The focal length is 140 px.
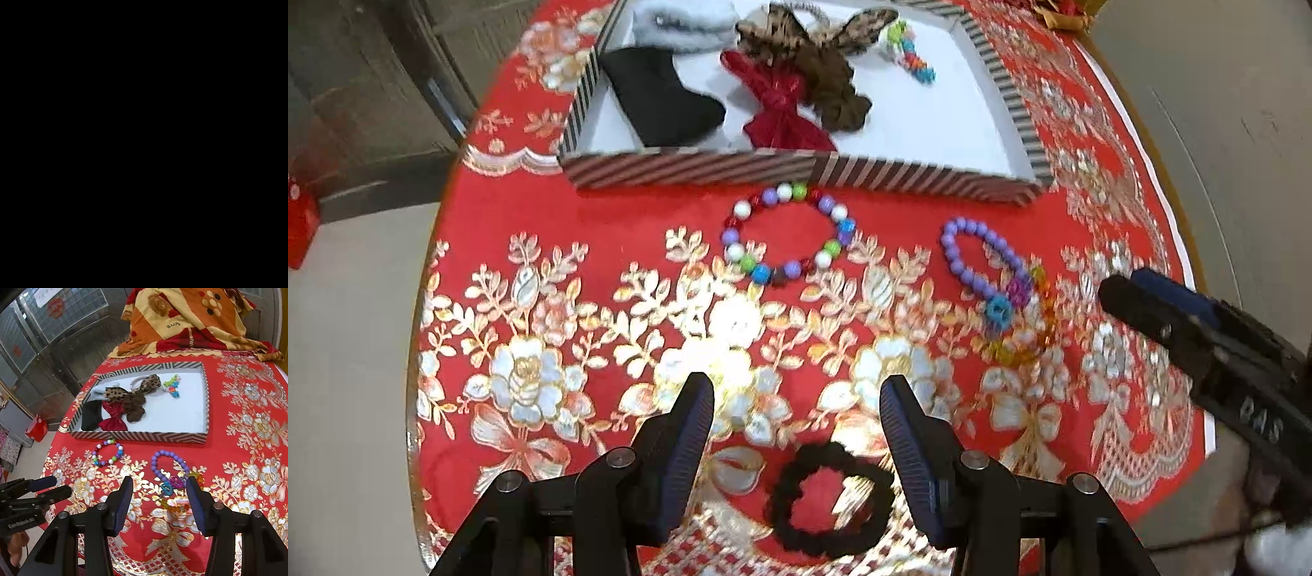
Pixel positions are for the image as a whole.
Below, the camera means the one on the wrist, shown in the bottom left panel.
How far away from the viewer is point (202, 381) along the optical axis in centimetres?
30.8

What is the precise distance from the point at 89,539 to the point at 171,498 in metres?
0.169

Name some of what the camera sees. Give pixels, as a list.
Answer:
- purple bracelet [169,465]

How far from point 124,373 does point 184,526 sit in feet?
1.382

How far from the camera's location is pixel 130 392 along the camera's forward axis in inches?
12.51

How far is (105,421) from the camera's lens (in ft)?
0.958

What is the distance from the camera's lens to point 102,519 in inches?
2.58

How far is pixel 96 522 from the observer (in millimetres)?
61

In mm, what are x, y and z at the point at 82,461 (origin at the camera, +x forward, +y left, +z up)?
(293, 146, -65)

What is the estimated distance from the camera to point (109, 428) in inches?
11.37

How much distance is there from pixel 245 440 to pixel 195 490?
187 millimetres

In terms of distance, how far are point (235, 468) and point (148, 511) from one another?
16.0 centimetres

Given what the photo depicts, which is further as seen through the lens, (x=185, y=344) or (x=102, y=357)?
(x=102, y=357)

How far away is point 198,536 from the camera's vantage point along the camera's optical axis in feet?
0.476

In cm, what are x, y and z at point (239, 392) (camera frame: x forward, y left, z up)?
(26.4, -22.9, 10.5)

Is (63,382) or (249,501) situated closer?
(249,501)

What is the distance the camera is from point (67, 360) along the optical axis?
0.928 m

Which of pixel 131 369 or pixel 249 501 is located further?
pixel 131 369
